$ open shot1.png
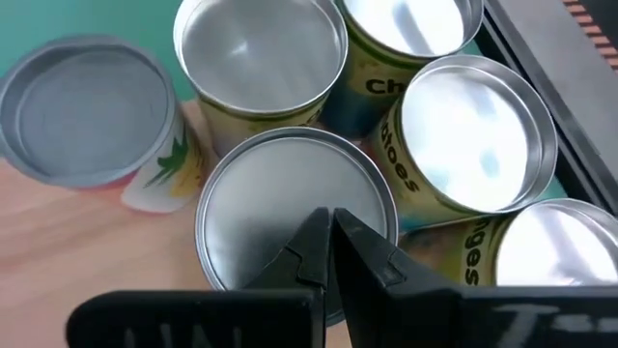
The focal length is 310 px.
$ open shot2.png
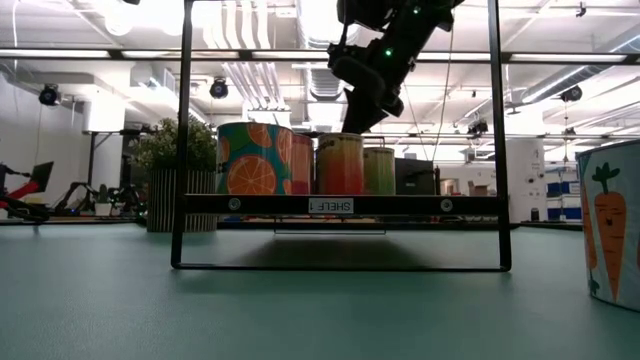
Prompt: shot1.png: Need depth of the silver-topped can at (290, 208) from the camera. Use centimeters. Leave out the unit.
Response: 11.5

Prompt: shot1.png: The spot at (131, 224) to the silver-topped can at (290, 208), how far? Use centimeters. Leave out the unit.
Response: 12.2

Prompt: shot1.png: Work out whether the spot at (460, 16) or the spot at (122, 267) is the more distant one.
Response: spot at (122, 267)

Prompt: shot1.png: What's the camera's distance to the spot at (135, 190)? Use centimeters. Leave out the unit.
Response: 13.1

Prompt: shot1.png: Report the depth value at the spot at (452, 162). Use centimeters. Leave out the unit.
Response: 11.8

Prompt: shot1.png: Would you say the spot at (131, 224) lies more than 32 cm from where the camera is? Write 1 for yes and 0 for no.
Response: 0

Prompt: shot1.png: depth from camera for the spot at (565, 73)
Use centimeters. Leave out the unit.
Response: 33.4

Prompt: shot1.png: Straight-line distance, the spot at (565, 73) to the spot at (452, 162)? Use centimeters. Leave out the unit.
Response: 32.5

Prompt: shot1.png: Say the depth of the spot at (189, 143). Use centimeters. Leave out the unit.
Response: 15.0

